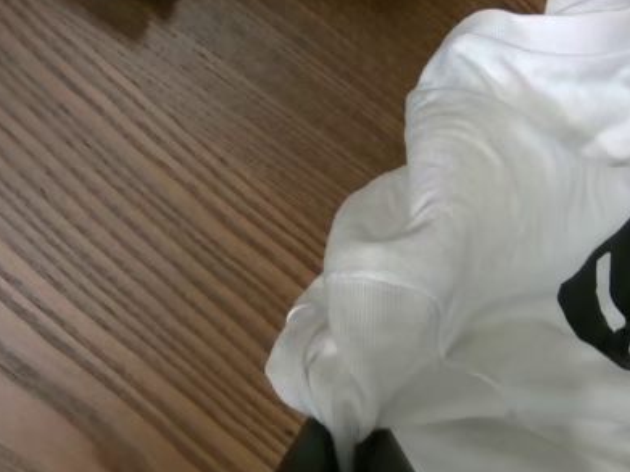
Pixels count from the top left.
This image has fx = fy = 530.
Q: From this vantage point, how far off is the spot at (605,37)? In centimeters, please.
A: approx. 18.7 cm
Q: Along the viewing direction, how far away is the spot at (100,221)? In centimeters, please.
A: approx. 21.0 cm
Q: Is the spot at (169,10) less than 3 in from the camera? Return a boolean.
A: false
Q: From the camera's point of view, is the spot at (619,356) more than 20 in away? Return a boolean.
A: false
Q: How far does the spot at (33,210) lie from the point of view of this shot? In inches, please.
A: approx. 8.3 in
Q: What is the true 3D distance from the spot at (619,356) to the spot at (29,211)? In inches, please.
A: approx. 9.4 in
